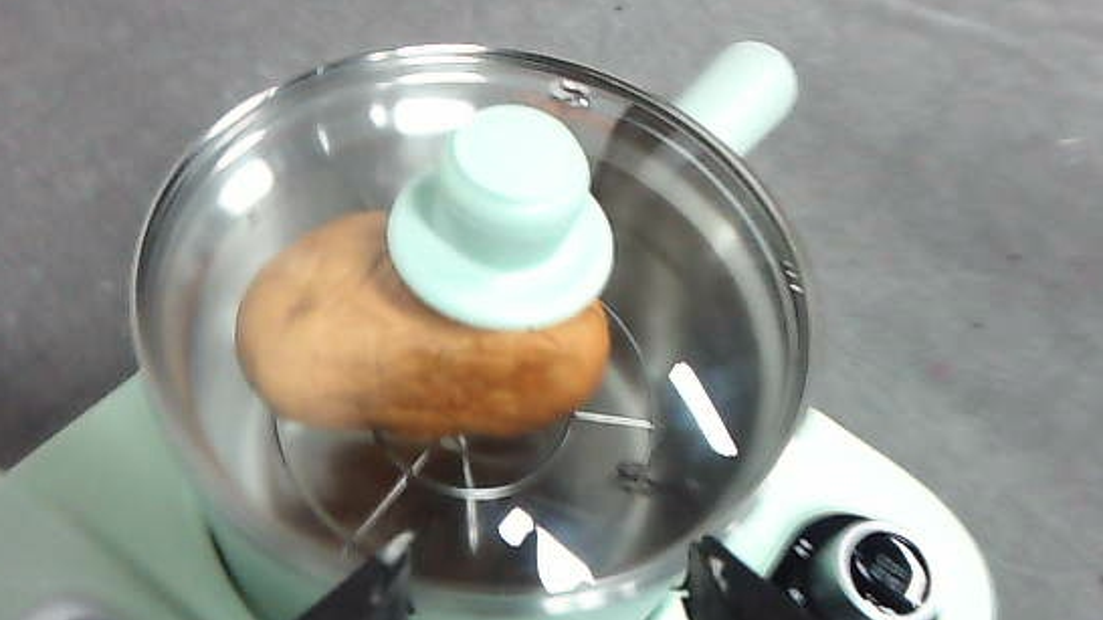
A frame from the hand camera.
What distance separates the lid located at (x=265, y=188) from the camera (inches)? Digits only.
9.1
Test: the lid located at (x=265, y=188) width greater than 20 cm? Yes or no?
no
